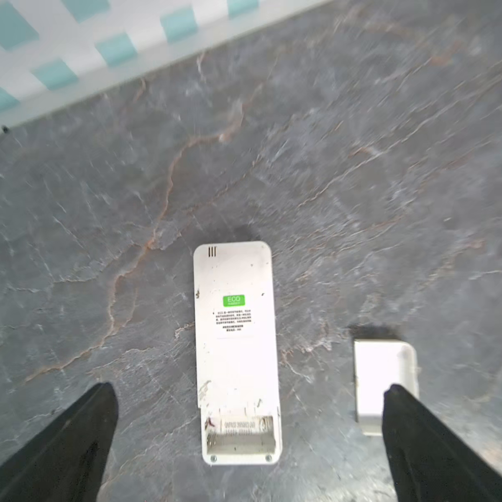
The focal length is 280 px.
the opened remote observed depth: 19 cm
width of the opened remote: 5 cm
